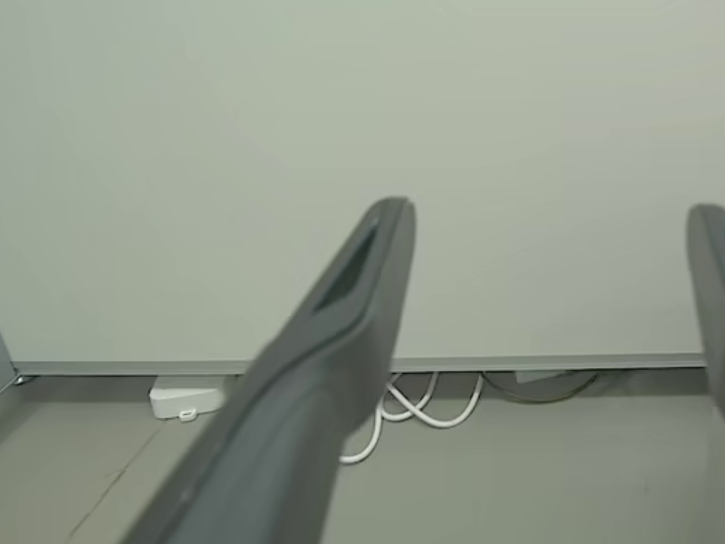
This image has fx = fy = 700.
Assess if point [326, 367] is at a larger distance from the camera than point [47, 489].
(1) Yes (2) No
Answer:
(2)
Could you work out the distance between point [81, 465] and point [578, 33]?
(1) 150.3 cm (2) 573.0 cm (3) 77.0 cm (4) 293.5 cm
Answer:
(3)
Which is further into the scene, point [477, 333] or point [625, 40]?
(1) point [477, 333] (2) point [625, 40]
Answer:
(1)
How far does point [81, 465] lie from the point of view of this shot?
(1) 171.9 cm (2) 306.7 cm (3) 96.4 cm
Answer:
(3)
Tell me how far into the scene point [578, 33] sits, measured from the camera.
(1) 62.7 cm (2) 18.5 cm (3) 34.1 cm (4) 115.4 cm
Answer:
(1)
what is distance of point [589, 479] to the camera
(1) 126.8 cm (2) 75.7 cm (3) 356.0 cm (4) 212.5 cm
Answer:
(2)
